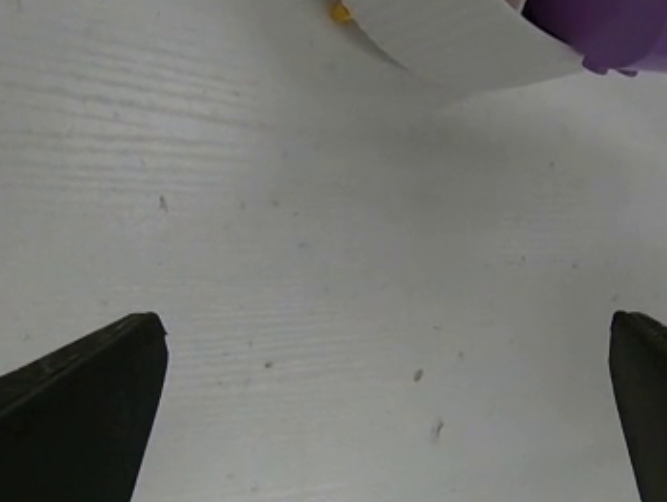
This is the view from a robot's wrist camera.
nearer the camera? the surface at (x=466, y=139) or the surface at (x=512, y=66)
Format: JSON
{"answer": "surface at (x=512, y=66)"}
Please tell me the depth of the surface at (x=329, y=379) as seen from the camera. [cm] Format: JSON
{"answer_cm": 30.9}
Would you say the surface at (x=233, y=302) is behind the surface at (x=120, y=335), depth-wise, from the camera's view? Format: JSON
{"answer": true}
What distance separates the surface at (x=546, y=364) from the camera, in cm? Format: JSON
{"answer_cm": 36.4}
